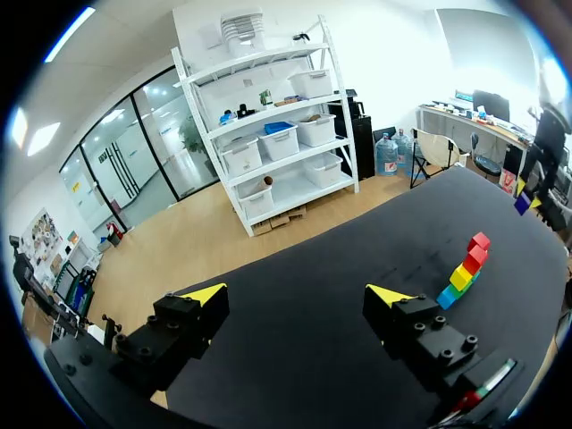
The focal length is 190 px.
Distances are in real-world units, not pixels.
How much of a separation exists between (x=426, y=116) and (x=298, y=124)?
1.929m

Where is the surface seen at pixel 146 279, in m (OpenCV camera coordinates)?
(-1.564, 0.639, 1.444)

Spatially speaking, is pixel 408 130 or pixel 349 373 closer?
pixel 349 373

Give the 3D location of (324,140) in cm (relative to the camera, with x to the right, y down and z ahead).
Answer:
(24.7, -64.1, 144.6)

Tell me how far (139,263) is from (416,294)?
2.555m

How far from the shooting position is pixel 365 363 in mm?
215

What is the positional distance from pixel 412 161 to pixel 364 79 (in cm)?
105.3

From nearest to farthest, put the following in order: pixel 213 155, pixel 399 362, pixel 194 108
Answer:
pixel 399 362 < pixel 194 108 < pixel 213 155

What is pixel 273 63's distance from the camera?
1274 mm

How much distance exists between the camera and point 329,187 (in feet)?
5.523

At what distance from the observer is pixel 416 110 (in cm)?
188.8

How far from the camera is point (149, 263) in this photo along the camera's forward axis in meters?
1.631

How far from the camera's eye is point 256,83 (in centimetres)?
136.0

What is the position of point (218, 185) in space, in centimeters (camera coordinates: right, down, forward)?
(-119.3, -51.7, 274.5)

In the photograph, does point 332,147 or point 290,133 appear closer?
point 290,133

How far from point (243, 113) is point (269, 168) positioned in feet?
1.696

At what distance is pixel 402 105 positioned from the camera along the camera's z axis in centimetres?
183.5

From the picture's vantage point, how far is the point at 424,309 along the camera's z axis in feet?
0.201

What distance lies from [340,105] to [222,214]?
1678mm

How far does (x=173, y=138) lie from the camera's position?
221.6 centimetres

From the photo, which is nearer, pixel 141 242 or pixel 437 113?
pixel 437 113

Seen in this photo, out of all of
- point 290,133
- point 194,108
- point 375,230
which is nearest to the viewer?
point 375,230

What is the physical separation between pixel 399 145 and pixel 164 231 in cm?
306.0
